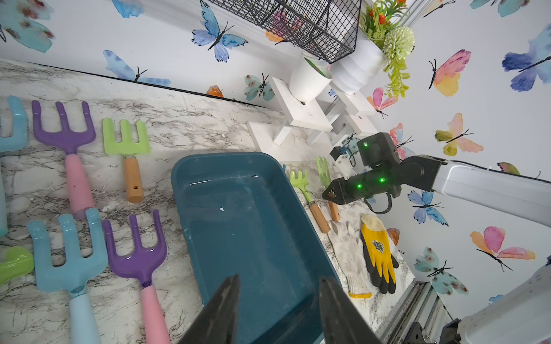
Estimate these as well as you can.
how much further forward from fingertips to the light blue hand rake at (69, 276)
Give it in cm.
10.2
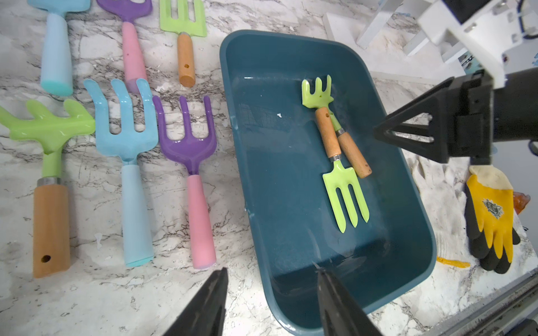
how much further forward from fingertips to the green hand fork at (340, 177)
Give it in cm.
21.1
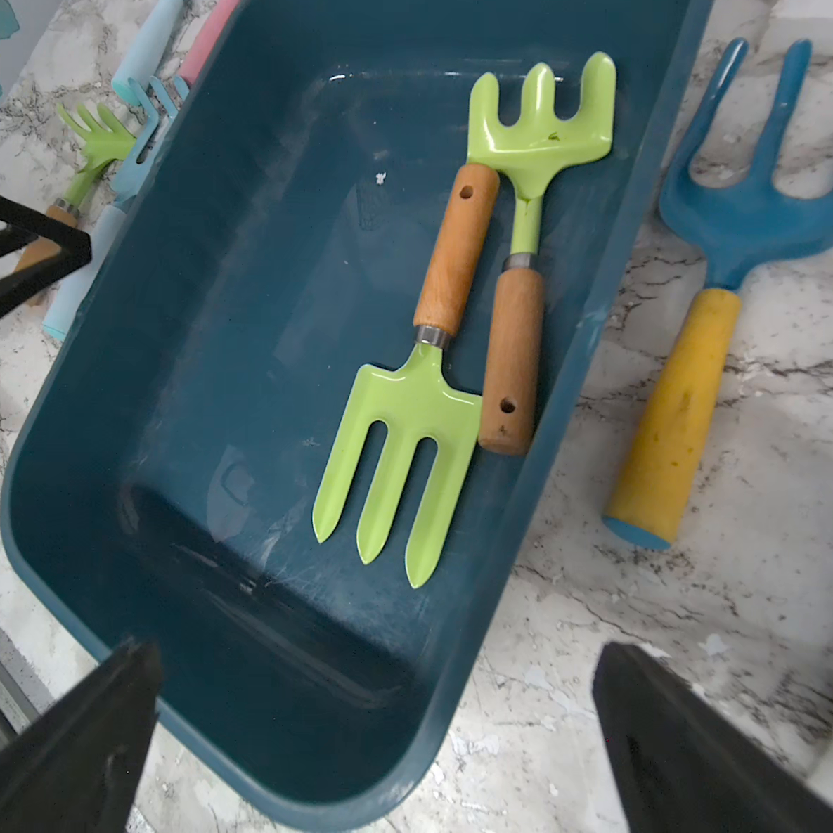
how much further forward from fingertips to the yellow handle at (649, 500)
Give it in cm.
8.2
